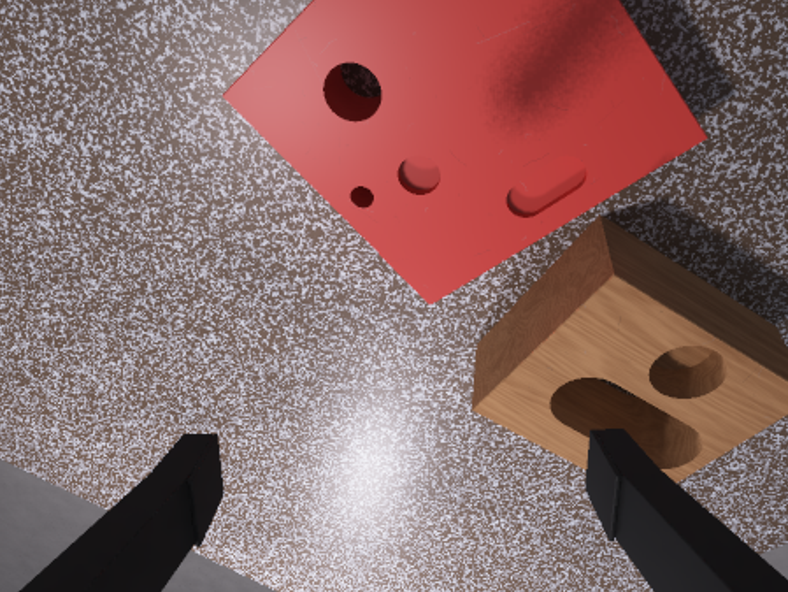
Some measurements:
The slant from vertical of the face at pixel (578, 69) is 90 degrees.
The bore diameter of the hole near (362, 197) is 1 centimeter.
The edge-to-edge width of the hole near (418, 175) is 2 centimeters.
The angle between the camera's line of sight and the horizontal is 51 degrees.
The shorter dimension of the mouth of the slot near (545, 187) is 2 centimeters.
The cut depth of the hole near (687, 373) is 2 centimeters.
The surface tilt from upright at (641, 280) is 1 degree.
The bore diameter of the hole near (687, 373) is 3 centimeters.
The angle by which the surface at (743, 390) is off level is 0 degrees.
